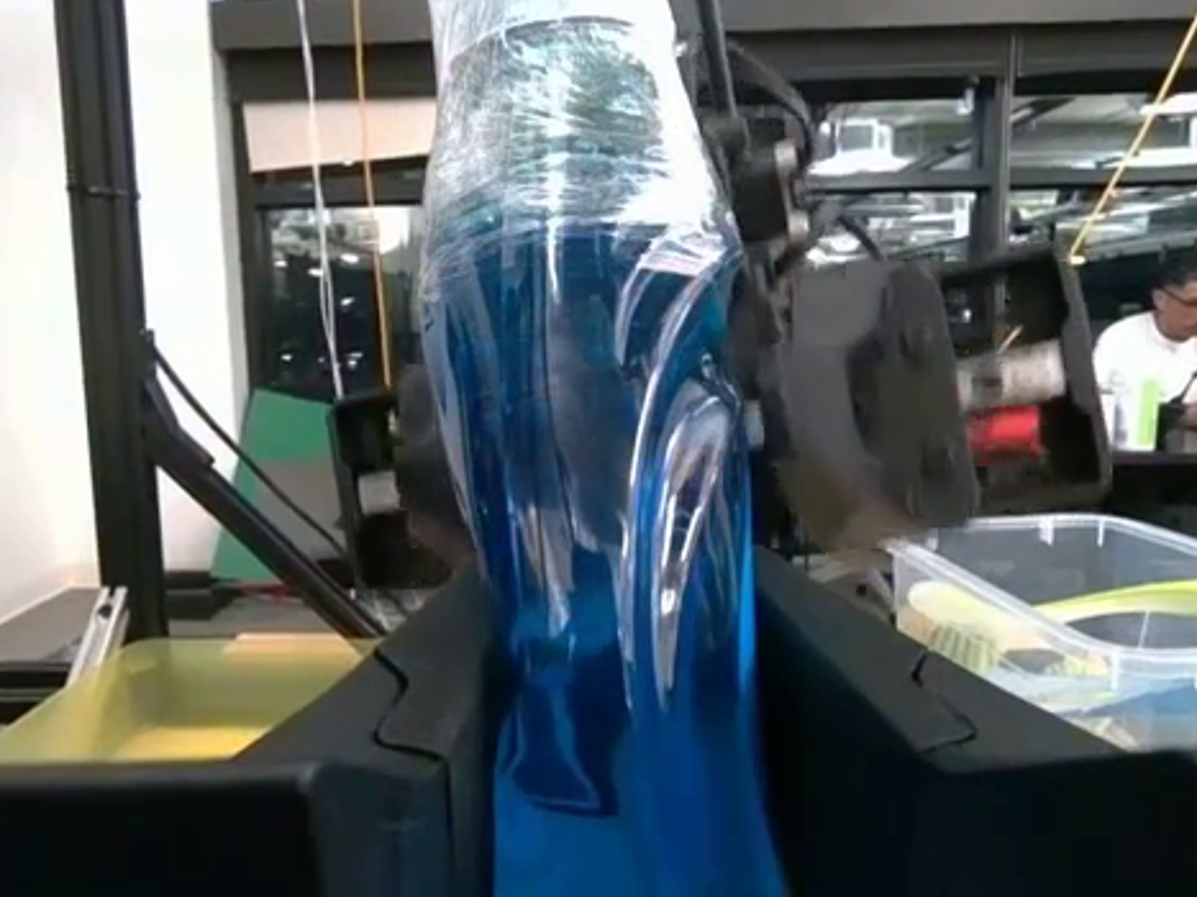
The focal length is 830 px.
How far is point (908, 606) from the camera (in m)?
0.525
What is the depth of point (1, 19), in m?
2.204
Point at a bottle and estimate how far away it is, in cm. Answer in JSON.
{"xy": [580, 234], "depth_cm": 8.1}
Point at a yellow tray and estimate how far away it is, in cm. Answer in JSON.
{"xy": [183, 700], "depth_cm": 60.0}
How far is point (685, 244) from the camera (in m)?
0.082
